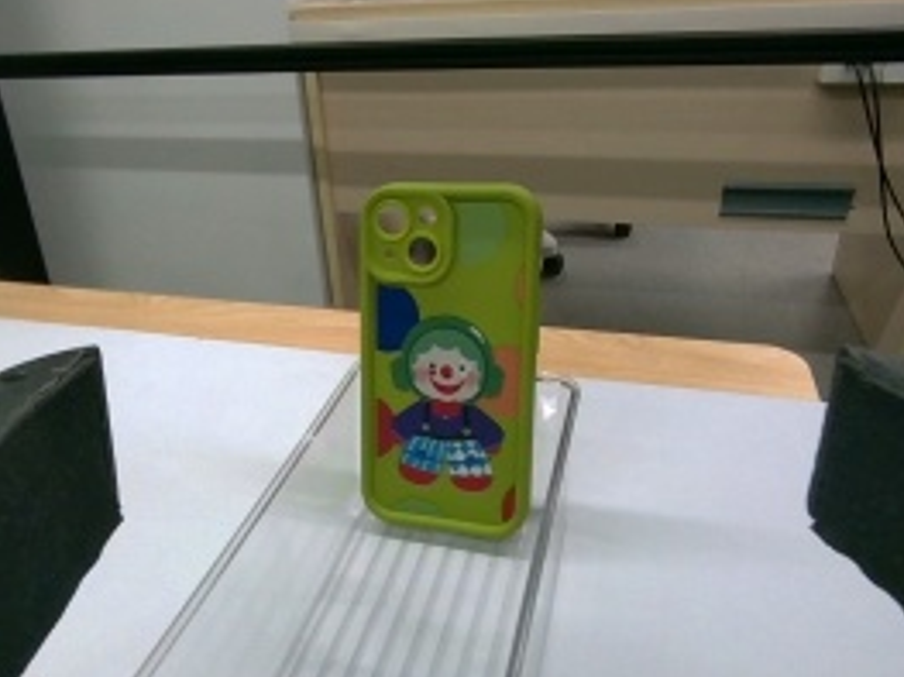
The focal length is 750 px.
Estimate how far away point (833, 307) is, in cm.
179.2
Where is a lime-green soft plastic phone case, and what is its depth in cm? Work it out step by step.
Location: (448, 231)
Edges: (452, 183), (452, 530)
Apparent size = 530 - 183 = 347 px
Actual size: about 15.0 cm
Distance from the camera = focal length * actual size / apparent size = 750 * 15.0 / 347 = 32.4 cm
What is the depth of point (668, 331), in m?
1.75
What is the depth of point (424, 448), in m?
0.33
